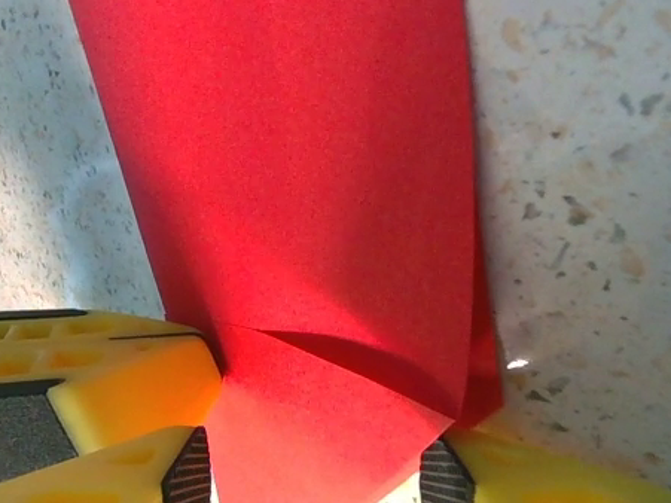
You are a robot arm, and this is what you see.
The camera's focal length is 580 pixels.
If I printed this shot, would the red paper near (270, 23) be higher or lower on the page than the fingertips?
higher
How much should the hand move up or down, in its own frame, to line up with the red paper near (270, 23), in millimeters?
up by 62 millimeters
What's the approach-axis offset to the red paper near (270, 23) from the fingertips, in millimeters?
approx. 31 millimeters
